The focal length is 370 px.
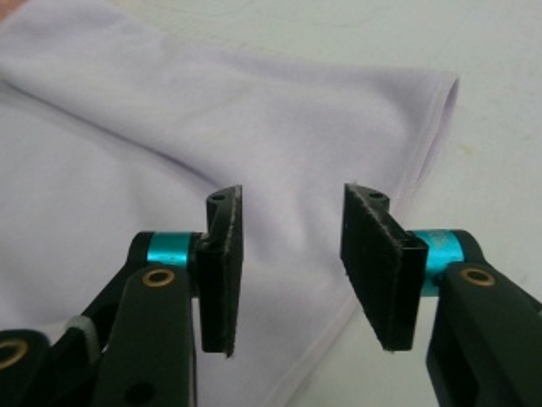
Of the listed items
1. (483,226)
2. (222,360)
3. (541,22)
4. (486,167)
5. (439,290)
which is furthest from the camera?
(541,22)

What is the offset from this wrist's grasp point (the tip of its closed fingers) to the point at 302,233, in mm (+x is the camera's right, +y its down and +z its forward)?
(12, 9, 78)

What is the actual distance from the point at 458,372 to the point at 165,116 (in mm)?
237

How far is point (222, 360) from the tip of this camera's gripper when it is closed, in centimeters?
7.4

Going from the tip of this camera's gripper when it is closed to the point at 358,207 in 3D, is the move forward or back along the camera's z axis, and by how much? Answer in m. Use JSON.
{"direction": "back", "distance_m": 0.019}

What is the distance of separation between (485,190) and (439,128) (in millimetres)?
54

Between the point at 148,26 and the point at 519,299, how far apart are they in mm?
368

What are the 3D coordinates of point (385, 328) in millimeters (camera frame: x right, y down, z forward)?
(24, 26, 78)

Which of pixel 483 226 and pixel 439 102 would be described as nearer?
pixel 483 226

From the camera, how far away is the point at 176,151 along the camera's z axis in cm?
23.3

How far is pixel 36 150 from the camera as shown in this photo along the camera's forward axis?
25.8cm

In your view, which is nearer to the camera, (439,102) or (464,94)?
(439,102)

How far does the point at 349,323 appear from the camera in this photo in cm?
15.8

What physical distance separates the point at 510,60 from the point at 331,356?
0.255 metres

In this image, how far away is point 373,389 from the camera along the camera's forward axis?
0.462ft

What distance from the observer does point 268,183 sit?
21.4cm

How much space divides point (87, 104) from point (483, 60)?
0.972 feet

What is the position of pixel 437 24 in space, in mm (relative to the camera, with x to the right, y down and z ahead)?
(142, -152, 318)

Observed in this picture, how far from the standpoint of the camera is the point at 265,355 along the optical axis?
0.152 m

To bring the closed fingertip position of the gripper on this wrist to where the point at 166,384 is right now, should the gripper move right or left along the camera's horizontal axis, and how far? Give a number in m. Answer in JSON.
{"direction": "left", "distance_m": 0.017}

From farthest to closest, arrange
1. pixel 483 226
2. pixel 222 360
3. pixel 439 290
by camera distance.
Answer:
1. pixel 483 226
2. pixel 222 360
3. pixel 439 290

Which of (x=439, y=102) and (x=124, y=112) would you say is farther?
(x=124, y=112)

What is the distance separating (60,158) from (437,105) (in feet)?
0.819

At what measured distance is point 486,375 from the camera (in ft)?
0.174

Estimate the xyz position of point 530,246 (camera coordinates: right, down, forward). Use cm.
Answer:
(12.0, 2.0, 17.4)

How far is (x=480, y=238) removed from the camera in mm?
179

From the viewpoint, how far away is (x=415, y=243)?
7.4 cm
